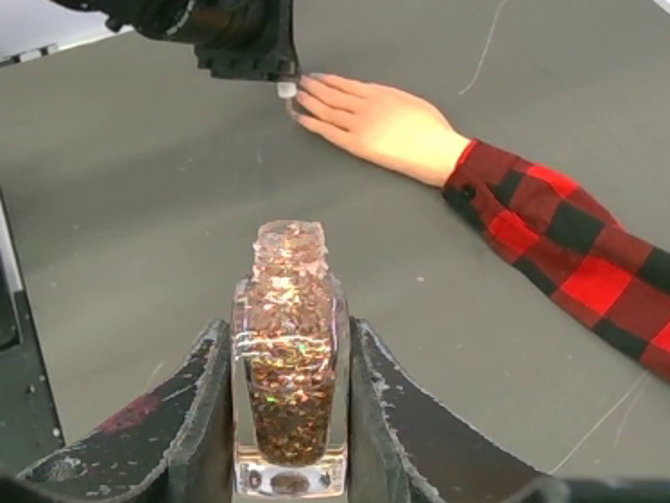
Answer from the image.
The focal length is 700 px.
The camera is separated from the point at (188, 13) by 43 cm.
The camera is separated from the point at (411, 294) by 54 cm.
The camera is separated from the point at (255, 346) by 12 cm.
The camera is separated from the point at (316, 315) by 12 cm.
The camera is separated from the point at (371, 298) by 54 cm.
